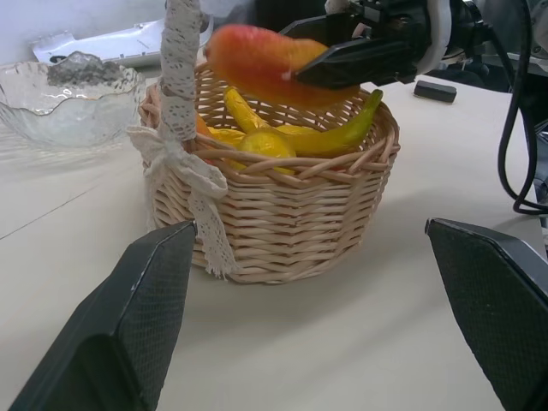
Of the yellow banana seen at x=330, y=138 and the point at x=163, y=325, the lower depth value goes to the point at x=163, y=325.
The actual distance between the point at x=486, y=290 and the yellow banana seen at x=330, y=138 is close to 197 mm.
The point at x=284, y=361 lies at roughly 209 mm from the camera.
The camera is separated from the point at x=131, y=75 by 454 mm.
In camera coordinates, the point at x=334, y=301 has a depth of 250 mm.
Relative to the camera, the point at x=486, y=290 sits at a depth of 73 mm.
